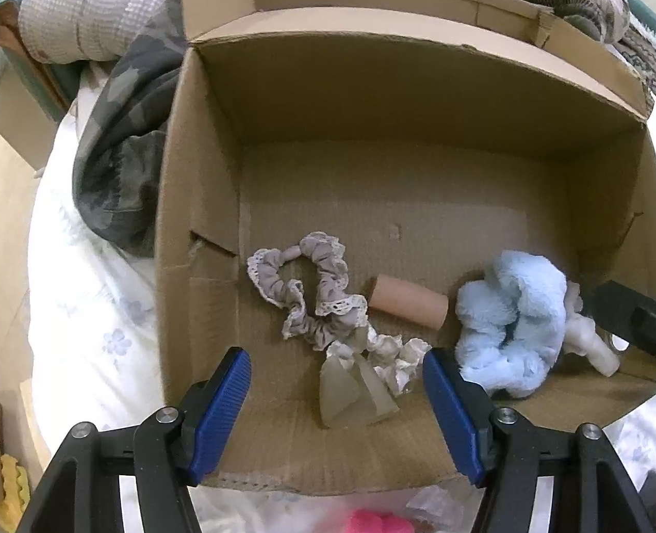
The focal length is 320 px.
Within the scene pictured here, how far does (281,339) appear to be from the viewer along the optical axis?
0.644 feet

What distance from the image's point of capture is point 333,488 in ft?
0.316

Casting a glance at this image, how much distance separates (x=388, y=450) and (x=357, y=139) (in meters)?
0.192

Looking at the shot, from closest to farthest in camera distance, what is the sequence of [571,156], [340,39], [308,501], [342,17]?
[340,39] → [342,17] → [308,501] → [571,156]

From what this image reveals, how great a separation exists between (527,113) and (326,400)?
0.209 m

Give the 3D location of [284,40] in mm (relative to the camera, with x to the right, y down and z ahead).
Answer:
(-19, -96, 109)

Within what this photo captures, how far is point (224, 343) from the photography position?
0.165m

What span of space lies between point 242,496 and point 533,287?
0.220 meters

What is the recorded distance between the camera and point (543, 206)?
0.699ft

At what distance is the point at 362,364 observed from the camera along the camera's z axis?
0.573 ft

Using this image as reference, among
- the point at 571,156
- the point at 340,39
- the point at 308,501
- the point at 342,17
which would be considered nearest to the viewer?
the point at 340,39

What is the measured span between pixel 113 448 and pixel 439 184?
0.757 feet

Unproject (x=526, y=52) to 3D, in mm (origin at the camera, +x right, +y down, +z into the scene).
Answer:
(124, -136, 137)

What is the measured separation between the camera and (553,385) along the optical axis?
16.8cm

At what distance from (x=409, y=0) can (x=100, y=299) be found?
36.5 cm

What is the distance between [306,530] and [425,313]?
16.7 cm

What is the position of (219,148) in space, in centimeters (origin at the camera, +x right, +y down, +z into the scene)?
(-5.9, -6.4, 15.7)

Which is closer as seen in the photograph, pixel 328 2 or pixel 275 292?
pixel 275 292

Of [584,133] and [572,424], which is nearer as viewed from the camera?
[572,424]

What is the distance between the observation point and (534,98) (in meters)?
0.134

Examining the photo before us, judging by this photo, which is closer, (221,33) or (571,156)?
(221,33)

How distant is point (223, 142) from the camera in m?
0.164

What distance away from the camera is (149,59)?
0.185 meters
